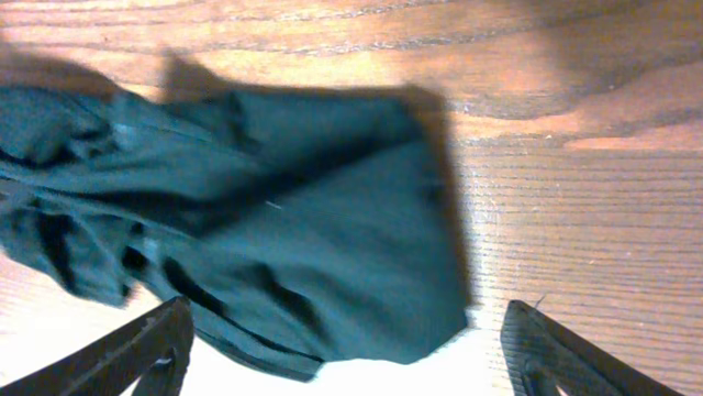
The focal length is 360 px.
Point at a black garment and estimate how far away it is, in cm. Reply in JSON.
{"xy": [243, 198], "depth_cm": 20.7}
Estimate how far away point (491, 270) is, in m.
0.190
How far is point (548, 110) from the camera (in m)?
0.162
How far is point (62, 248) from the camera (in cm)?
25.4
